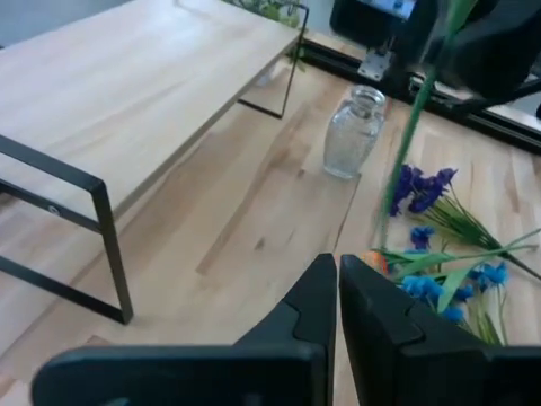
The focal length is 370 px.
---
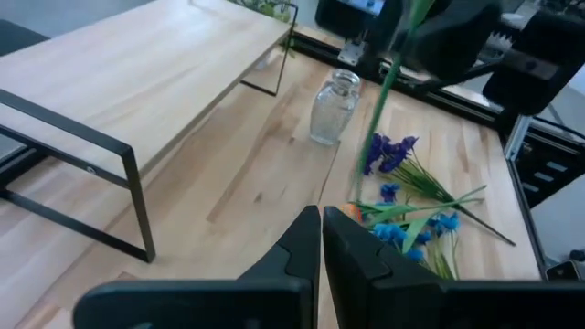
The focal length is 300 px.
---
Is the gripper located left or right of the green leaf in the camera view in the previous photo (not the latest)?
left

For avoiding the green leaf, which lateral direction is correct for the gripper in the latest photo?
left

